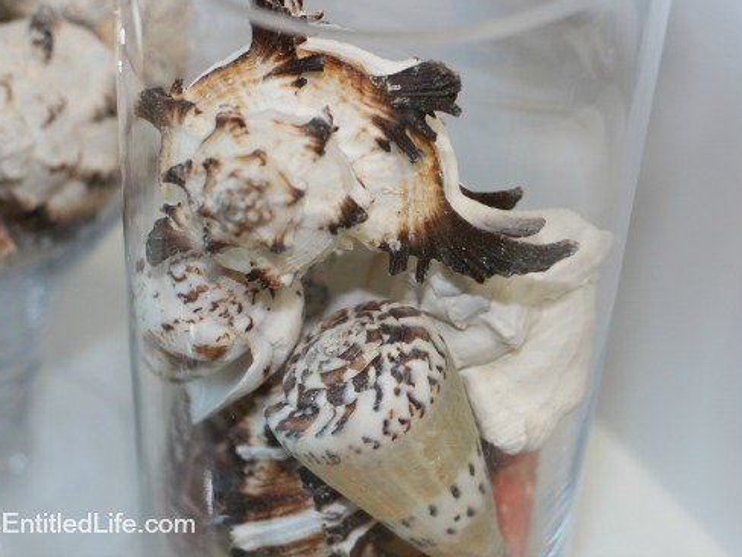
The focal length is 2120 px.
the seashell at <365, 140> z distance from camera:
15 inches
